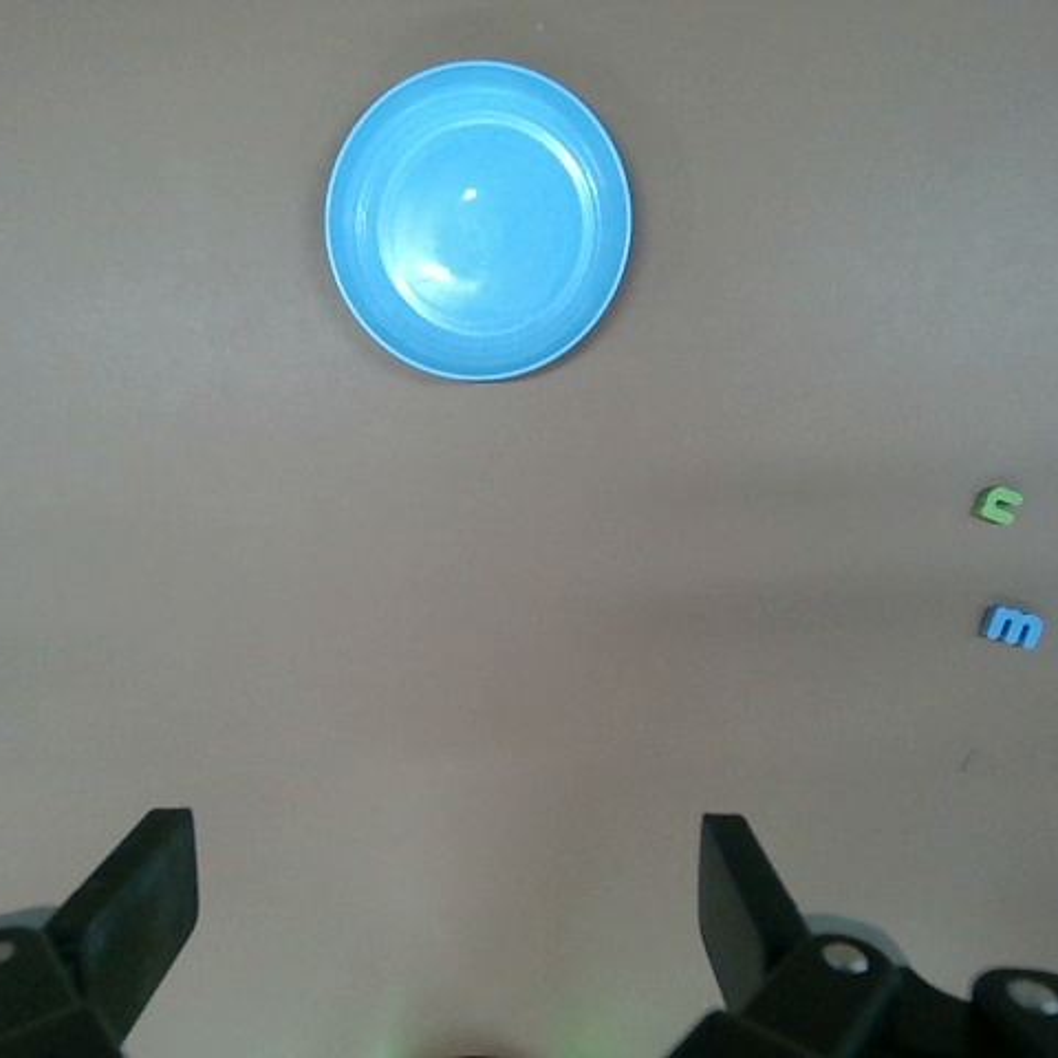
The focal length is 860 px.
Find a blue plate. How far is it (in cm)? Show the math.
Pixel: (477, 221)
Endpoints: (367, 332), (590, 109)
Size in the image = √((590 - 367)² + (332 - 109)²) = 315 px
Actual size ≈ 20.1 cm
Depth = focal length × actual size / size in the image = 860 × 20.1 / 315 = 54.9 cm
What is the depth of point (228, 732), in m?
0.643
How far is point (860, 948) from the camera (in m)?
0.107
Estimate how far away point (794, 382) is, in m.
0.588
